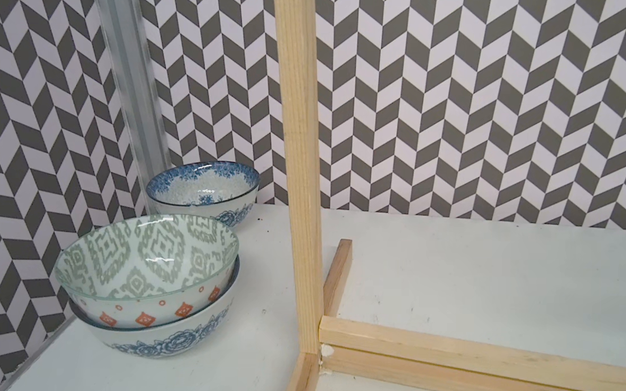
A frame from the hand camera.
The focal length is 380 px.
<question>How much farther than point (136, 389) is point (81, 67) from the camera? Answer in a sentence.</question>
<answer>The distance from the camera to point (81, 67) minus the distance to point (136, 389) comes out to 16.1 centimeters.</answer>
